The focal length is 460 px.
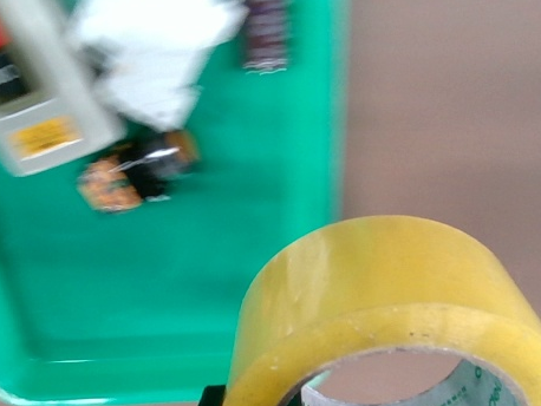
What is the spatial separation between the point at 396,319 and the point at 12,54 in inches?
8.70

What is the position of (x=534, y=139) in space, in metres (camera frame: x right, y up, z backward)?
(0.178, 0.043, -0.307)

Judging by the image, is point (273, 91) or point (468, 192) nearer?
point (273, 91)

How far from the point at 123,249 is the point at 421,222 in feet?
0.80

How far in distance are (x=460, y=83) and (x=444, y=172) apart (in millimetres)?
60

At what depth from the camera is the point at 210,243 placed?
13.03 inches

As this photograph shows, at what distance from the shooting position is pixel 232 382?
0.411 feet

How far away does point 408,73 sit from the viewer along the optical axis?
287 millimetres

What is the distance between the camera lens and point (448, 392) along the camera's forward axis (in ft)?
0.58

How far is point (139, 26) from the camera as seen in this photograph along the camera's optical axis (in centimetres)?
24.2

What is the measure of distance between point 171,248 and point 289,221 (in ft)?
0.29

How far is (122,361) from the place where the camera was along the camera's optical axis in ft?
1.22

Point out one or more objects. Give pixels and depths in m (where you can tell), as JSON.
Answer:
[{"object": "white printed core", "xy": [403, 359]}, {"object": "small dark cylinder", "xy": [266, 15], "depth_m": 0.250}]

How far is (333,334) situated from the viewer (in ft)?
0.37

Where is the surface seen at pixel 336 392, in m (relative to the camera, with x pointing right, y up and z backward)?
(0.060, -0.173, -0.403)

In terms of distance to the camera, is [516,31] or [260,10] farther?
[516,31]

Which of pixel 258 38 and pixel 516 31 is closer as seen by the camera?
pixel 258 38

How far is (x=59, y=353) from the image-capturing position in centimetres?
37.0
